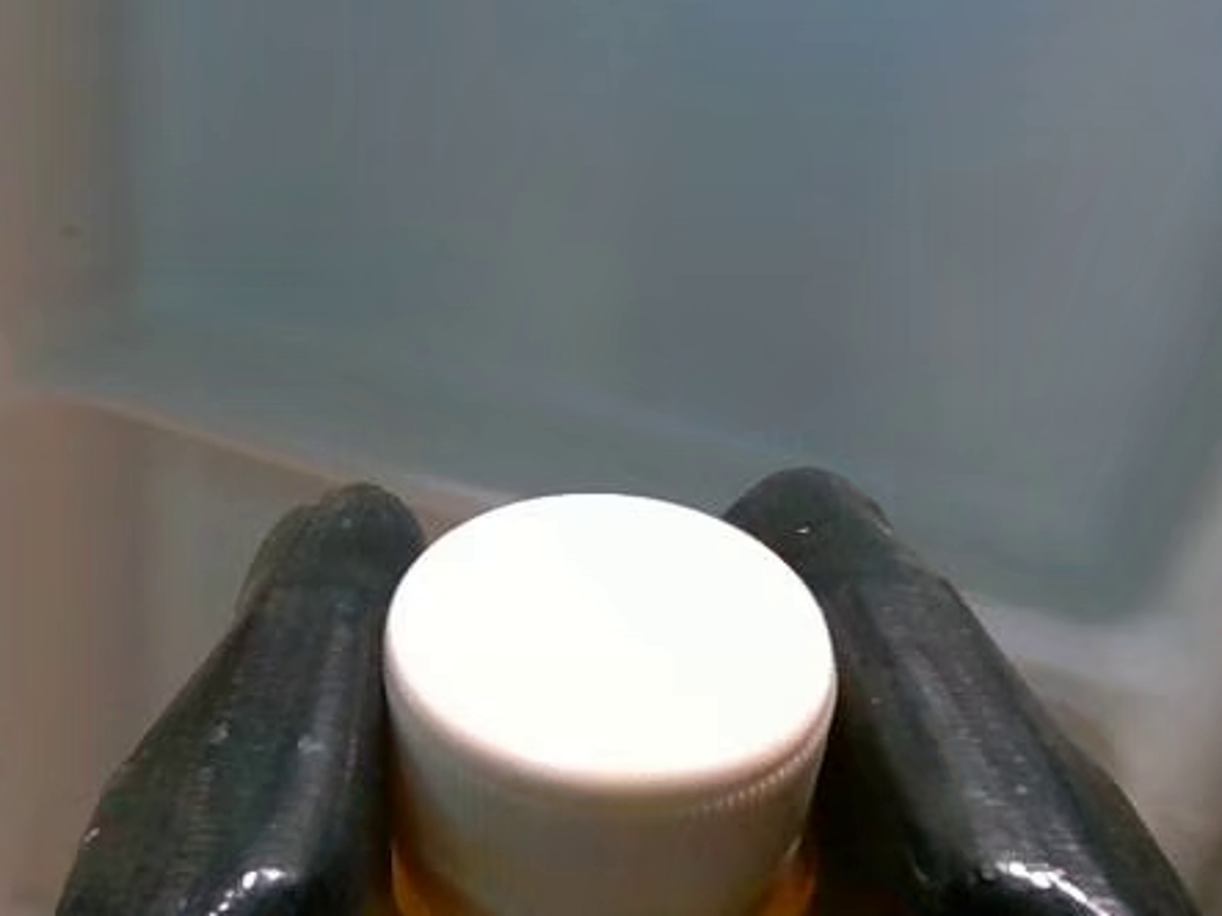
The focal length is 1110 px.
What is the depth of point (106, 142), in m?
0.356
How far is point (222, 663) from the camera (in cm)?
6.8
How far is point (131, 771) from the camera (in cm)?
6.3
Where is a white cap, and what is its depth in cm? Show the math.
Position in the image: (611, 666)
Opposite edges: (395, 733), (823, 733)
Apparent size = 823 - 395 = 428 px
Actual size ≈ 2.5 cm
Distance = focal length · actual size / apparent size = 1110 · 2.5 / 428 = 6.5 cm
